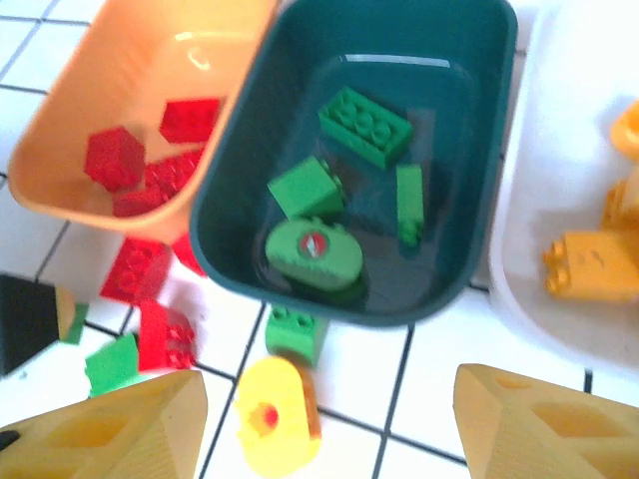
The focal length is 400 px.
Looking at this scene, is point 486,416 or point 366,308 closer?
point 486,416

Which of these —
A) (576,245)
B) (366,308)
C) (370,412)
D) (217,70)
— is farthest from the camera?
(217,70)

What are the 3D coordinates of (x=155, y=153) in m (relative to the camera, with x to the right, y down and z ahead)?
(-0.144, -0.080, 0.345)

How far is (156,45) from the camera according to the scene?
38.3 cm

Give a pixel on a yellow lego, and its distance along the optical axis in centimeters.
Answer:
(278, 414), 21.5 centimeters

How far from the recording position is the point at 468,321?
24.3 cm

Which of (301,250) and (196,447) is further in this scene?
(301,250)

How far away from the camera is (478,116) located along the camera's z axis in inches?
11.06

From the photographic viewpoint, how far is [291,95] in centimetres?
31.5

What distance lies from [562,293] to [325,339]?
0.466 ft

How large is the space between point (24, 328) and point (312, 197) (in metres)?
0.188

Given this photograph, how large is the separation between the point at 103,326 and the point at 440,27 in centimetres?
33.6

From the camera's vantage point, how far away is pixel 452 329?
243 mm

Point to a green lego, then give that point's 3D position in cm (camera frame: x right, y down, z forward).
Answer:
(295, 334), at (-1.4, 5.4, 23.2)

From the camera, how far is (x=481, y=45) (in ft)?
0.907

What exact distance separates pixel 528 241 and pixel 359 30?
207mm

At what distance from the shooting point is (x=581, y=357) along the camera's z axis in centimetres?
16.6

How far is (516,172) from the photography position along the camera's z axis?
268 millimetres

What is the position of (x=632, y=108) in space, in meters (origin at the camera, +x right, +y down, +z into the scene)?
(0.196, -0.085, 0.245)
